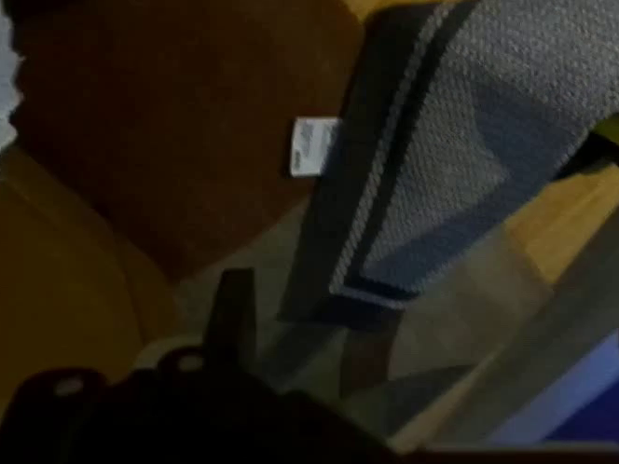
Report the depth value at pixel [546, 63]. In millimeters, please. The depth is 1063 millimetres.
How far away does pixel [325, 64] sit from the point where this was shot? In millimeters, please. It's 1134 millimetres away.
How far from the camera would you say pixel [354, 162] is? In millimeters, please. 1207 millimetres from the camera.
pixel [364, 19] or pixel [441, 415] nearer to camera Should be pixel [364, 19].
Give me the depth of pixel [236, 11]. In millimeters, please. It's roughly 1056 millimetres from the lens.
